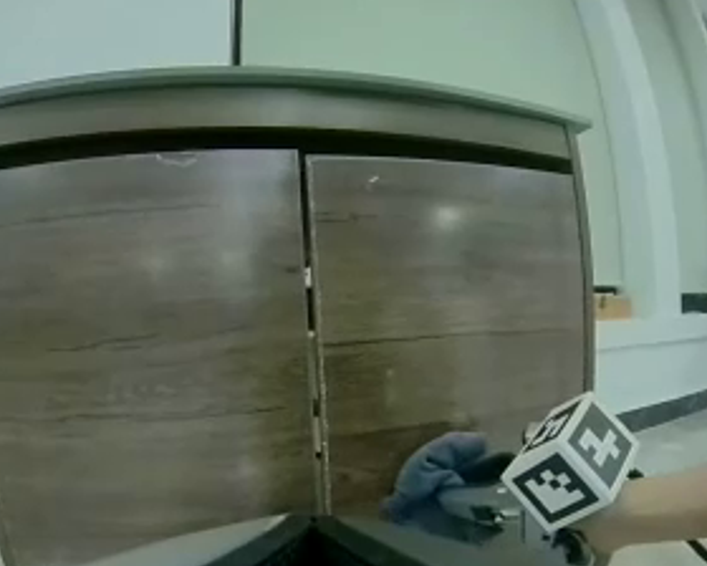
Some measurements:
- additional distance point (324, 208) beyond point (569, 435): 13.8 cm
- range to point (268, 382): 36.0 cm
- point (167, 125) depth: 34.9 cm
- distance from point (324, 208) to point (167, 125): 18.2 cm
